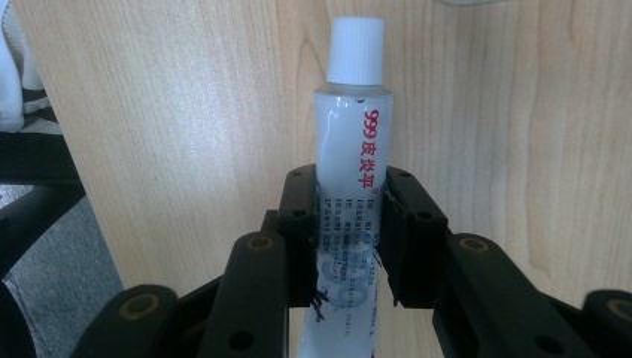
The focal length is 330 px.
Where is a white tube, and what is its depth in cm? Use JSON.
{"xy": [354, 106], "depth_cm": 8.0}
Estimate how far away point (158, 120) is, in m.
0.16
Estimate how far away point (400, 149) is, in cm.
17.1
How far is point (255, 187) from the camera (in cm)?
17.4
